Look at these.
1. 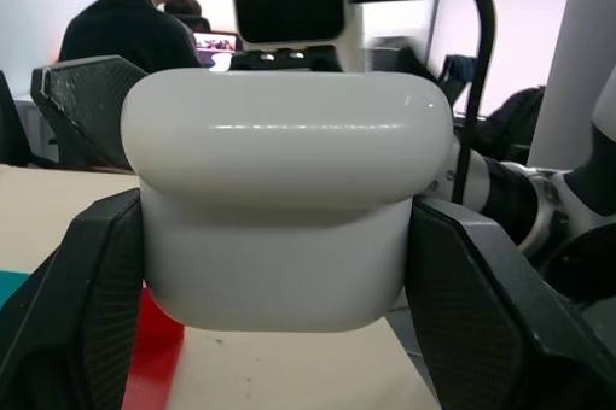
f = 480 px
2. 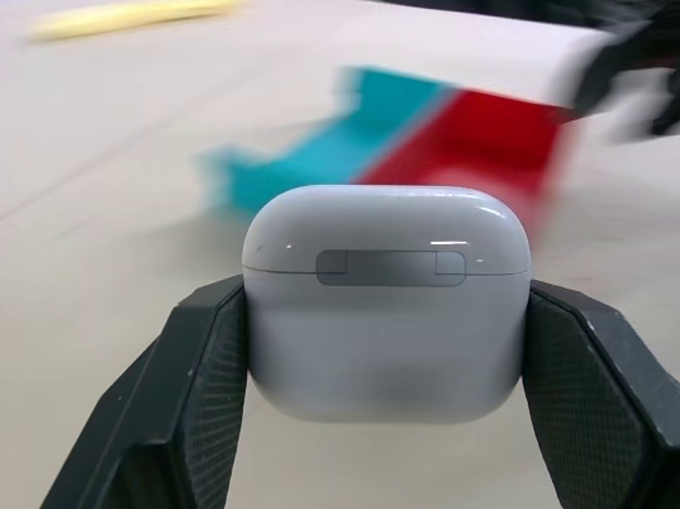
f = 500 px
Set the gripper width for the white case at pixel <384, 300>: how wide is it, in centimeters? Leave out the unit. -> 4.9
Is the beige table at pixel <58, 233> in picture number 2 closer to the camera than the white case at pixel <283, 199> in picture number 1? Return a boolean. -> False
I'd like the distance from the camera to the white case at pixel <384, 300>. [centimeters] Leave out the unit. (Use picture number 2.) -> 8.5
